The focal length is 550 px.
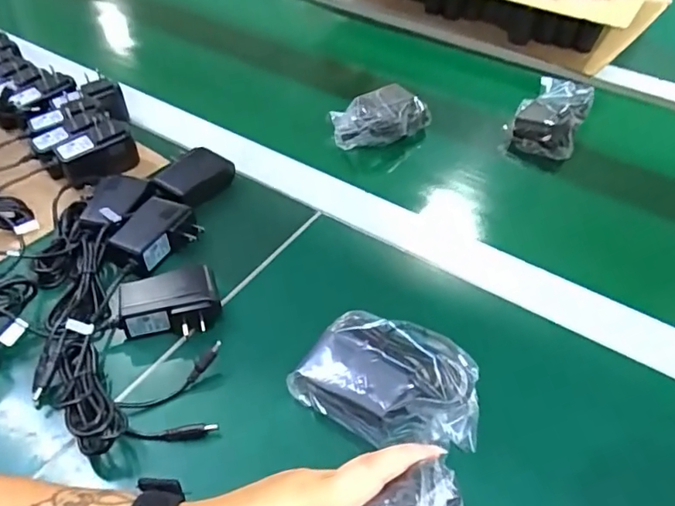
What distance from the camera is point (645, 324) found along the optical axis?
438mm

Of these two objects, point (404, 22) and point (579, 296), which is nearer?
point (579, 296)

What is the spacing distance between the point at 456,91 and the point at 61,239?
0.614 m

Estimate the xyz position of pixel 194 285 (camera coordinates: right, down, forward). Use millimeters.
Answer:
(-109, 25, 420)

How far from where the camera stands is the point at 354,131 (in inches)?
23.98

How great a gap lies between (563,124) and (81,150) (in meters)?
0.506

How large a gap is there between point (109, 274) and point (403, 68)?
24.11 inches

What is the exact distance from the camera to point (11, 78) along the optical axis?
0.604 metres

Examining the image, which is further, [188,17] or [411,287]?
[188,17]

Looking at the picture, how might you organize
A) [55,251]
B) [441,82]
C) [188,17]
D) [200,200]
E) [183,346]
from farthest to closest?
[188,17], [441,82], [200,200], [55,251], [183,346]

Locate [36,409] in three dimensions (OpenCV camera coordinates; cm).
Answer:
(-20.7, 10.8, 37.8)

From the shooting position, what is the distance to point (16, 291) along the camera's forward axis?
410 mm

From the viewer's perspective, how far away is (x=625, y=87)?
742mm

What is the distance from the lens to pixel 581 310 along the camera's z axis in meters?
0.463

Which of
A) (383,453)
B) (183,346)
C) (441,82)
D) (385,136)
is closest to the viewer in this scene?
(383,453)

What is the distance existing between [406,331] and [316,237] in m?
0.160

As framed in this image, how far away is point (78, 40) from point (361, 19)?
1.860ft

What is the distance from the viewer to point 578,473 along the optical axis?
0.359 metres

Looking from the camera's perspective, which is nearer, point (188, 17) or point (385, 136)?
point (385, 136)

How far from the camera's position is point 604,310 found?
45.5 centimetres

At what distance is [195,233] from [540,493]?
1.090 ft

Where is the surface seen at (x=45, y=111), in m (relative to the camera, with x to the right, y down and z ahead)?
(-0.305, -0.148, 0.574)

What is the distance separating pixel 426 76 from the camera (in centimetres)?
87.6
